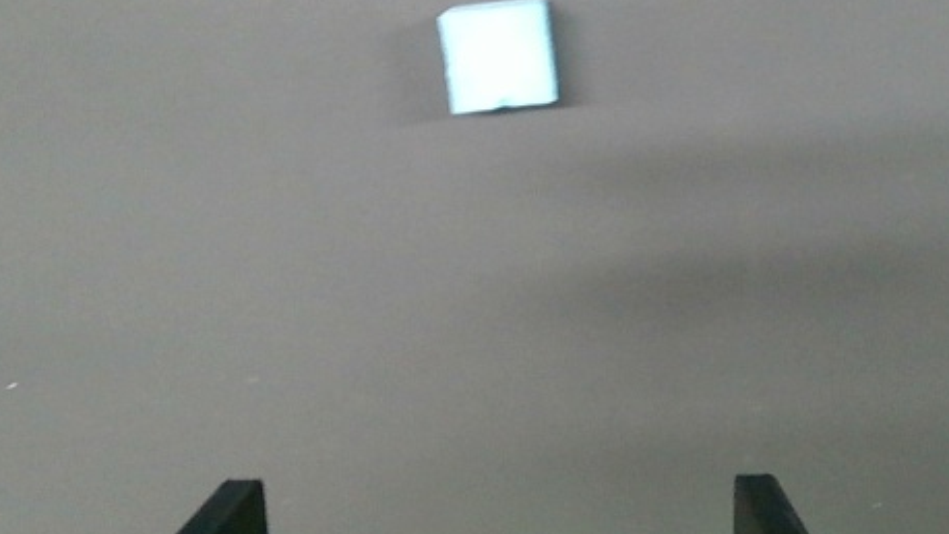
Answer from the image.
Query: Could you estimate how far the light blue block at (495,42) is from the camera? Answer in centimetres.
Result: 47.3
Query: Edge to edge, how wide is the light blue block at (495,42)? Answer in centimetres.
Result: 6.4
